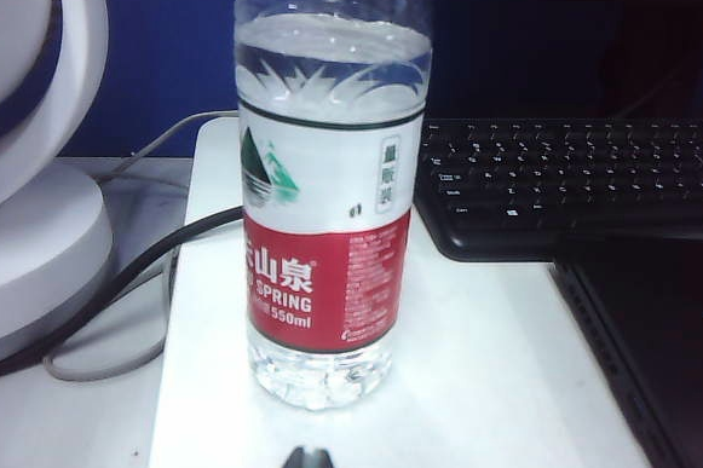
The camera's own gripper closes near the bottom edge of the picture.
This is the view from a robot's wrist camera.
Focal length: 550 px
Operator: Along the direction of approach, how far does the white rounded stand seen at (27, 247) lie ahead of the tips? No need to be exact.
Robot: Around 16 cm
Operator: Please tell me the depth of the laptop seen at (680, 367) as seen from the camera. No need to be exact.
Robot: Around 22 cm
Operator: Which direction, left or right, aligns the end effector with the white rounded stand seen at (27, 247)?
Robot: Left
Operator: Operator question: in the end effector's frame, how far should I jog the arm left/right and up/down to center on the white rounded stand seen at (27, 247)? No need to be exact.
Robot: 15 cm to the left, then 5 cm down
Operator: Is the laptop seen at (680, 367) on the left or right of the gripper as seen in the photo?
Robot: Right
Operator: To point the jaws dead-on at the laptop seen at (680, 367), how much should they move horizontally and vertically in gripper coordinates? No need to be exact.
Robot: 14 cm to the right, then 7 cm down
